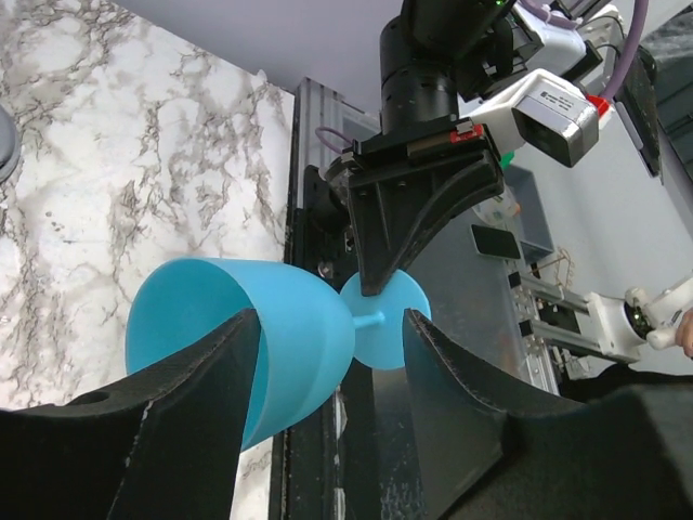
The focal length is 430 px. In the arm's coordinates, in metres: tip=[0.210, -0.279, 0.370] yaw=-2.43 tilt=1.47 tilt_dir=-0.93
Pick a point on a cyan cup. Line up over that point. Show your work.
Cyan cup: pixel (188, 297)
Where the gripper would land: (299, 342)
Offset right in the image ≈ -0.038 m
Offset up in the image ≈ 0.028 m
Image right, in the arm's axes = (cos(yaw), sin(yaw)) = (cos(-2.43), sin(-2.43)) = (-0.757, -0.653)
Image up, in the arm's axes = (-sin(yaw), cos(yaw)) = (0.653, -0.757)
Move = offset right × image right + offset up × image up = -0.038 × (-0.757, -0.653) + 0.028 × (0.653, -0.757) = (0.047, 0.004) m
New position = tip + move = (0.210, -0.279) + (0.047, 0.004) = (0.257, -0.275) m
Length of the move = √(0.047² + 0.004²) = 0.047 m
Already lined up (within 0.02 m)? 0.047 ≥ 0.02, so no
